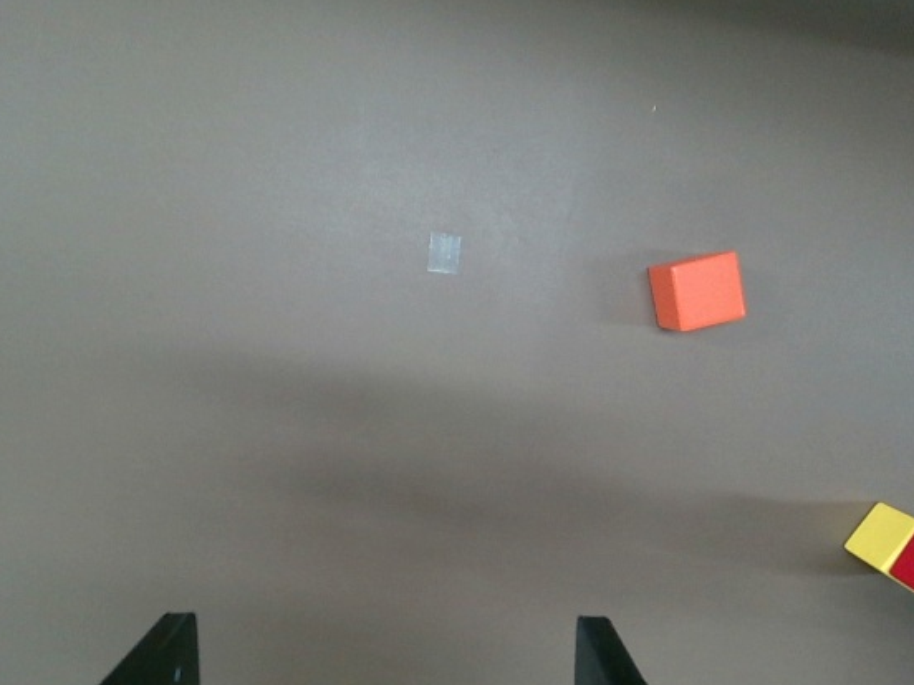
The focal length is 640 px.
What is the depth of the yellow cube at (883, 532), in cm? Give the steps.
True size ≈ 4.9 cm
Edge pixels: (866, 561), (897, 510)
Size in the image = sqrt((897 - 866)^2 + (561 - 510)^2) = 60 px
Distance = focal length * true size / size in the image = 640 * 4.9 / 60 = 52.3 cm
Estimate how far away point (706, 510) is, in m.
0.54
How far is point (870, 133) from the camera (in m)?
0.49
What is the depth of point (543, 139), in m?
0.49
